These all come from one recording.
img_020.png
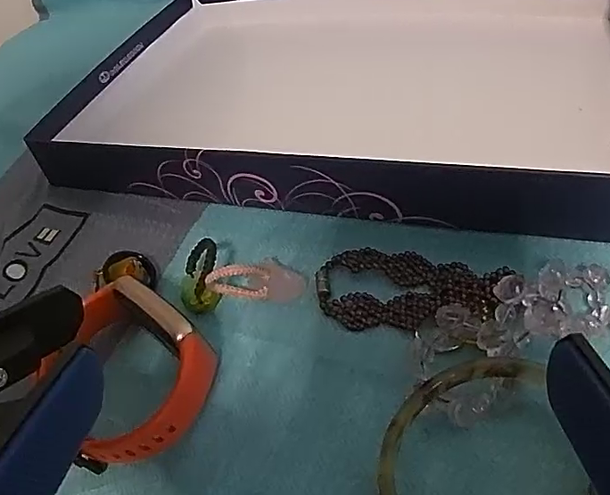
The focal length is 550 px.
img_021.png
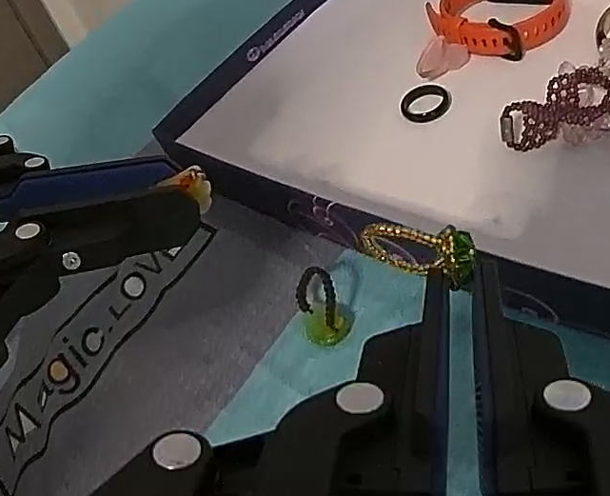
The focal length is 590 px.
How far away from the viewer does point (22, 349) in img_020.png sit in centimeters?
12.7 centimeters

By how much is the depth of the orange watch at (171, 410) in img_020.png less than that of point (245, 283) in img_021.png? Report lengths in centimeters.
8.0 centimeters

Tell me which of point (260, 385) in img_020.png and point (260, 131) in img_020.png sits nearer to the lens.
Point (260, 385) in img_020.png

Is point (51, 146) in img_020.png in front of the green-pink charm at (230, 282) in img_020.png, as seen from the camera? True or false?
False

